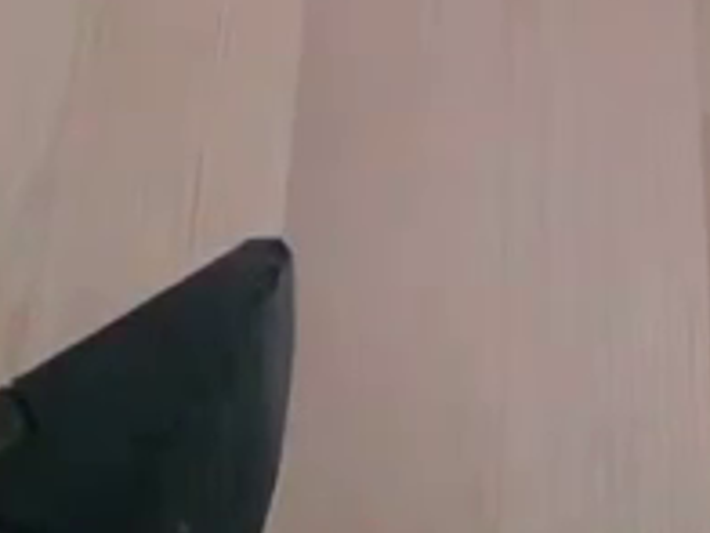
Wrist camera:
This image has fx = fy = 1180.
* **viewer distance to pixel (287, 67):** 251 mm
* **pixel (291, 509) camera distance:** 226 mm
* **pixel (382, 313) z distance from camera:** 239 mm
